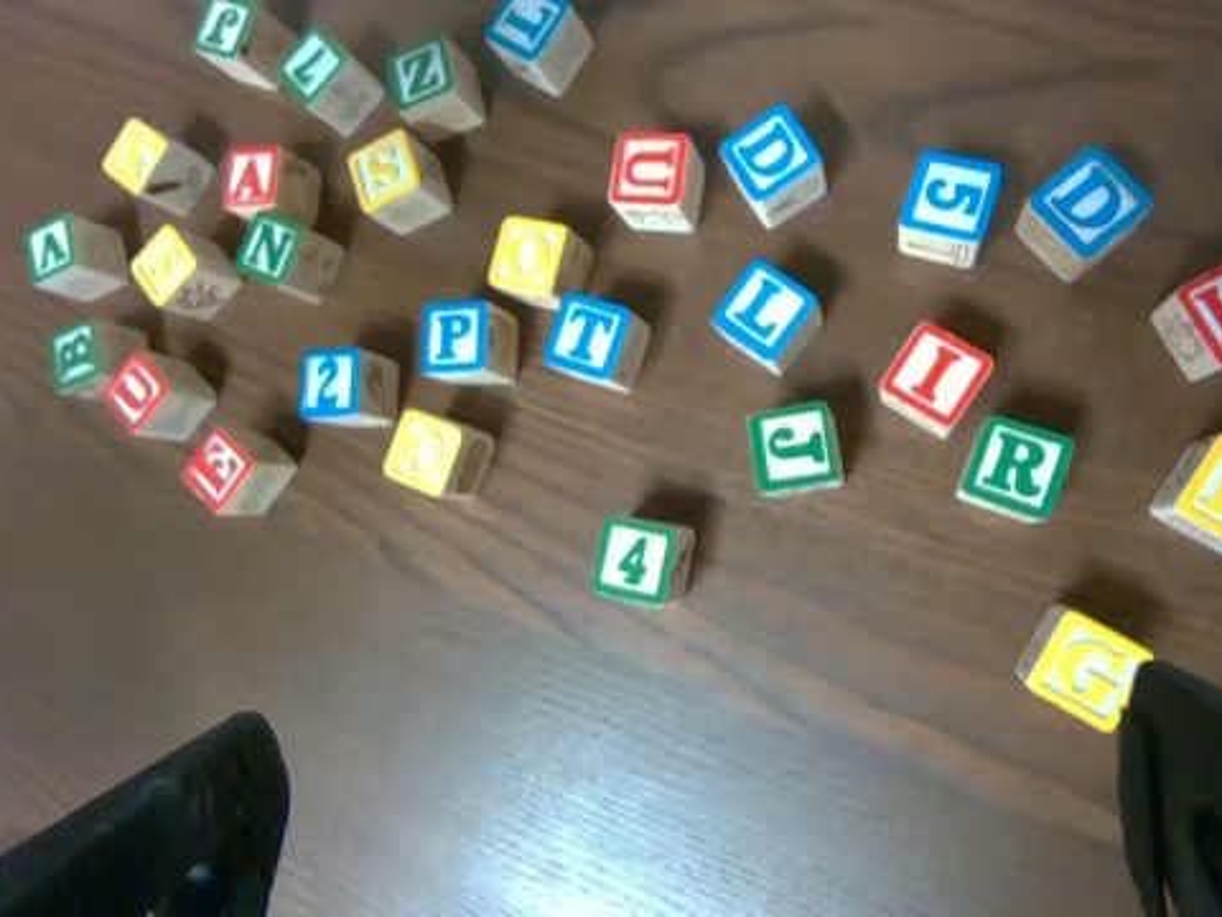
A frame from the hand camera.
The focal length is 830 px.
Sliding the yellow-faced cube at pixel (1078,663) over to the yellow cube at pixel (439,457) would move it in the image in this vertical direction: up.
The yellow-topped cube at pixel (540,255) is the target; the vertical direction the yellow-faced cube at pixel (1078,663) needs to travel in the image is up.
Left/right direction to push the yellow-faced cube at pixel (1078,663) to the yellow cube at pixel (439,457): left.
With the yellow-topped cube at pixel (540,255) as the reference, the red-edged block at pixel (935,378) lies to the right in the picture.
In image terms, the vertical direction the red-edged block at pixel (935,378) must move to reach the yellow-faced cube at pixel (1078,663) is down.
